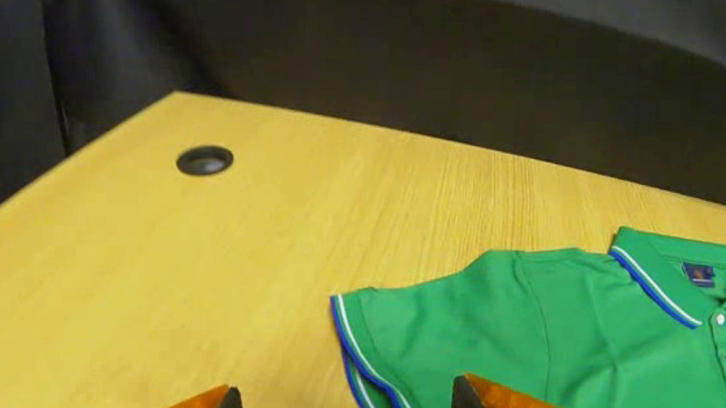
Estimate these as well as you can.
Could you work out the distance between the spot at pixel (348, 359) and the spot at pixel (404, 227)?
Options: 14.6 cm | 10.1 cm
14.6 cm
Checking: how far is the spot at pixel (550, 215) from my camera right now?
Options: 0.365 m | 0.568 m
0.365 m
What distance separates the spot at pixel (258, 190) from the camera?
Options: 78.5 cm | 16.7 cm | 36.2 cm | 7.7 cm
36.2 cm
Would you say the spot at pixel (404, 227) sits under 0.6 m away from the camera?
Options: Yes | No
Yes
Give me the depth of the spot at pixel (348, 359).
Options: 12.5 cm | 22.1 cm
22.1 cm
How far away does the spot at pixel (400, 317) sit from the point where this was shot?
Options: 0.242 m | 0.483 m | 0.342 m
0.242 m
